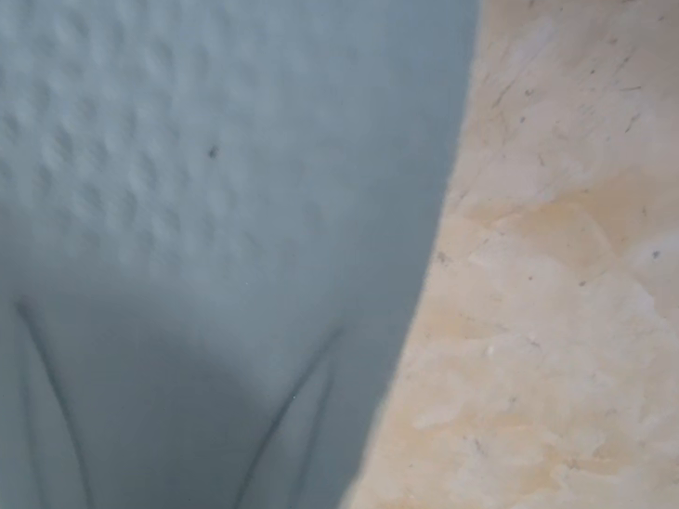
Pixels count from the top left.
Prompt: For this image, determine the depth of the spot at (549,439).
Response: Around 27.3 cm.

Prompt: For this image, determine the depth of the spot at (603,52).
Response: Around 23.8 cm.

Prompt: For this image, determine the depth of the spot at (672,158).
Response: Around 24.9 cm.

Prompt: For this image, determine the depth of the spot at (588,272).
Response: Around 25.7 cm.

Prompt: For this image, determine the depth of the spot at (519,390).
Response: Around 26.6 cm.

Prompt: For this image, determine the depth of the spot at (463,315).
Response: Around 25.6 cm.

